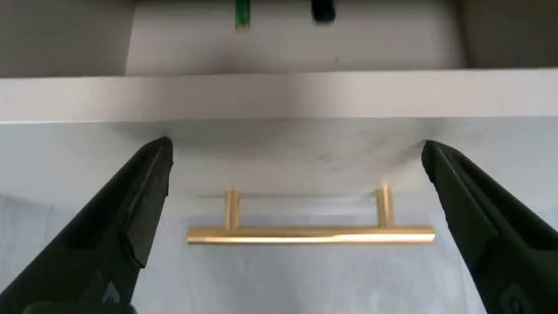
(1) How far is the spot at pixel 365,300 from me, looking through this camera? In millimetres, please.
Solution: about 600 mm
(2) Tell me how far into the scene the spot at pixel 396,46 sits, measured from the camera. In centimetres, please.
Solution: about 33.2 cm
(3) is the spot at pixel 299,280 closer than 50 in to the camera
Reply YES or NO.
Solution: YES
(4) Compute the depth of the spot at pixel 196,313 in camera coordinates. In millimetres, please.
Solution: about 620 mm
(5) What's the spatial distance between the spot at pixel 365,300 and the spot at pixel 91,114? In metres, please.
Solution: about 0.592 m
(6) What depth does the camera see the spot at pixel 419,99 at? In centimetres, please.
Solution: about 12.0 cm
